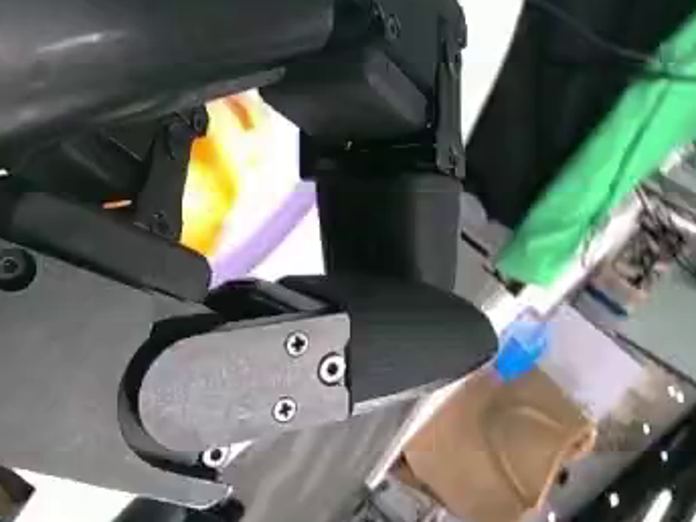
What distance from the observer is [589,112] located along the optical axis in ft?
2.60

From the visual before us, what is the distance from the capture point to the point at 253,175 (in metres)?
0.41

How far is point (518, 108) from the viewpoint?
0.82 m

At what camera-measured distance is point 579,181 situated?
0.83m

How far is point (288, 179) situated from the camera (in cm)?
43.7

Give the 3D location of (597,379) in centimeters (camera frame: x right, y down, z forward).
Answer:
(104.3, 49.7, 333.4)

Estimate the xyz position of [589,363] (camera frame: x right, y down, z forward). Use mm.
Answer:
(1020, 434, 3371)

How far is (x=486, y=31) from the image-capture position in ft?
1.84

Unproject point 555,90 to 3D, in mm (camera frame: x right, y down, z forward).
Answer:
(207, -172, 797)

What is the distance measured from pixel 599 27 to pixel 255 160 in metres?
0.47

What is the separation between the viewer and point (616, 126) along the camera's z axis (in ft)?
2.56

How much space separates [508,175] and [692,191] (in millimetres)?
529

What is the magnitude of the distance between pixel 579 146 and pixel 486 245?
0.17m

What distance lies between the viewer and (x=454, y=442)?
1130mm

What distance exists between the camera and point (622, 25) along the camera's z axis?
2.412 ft
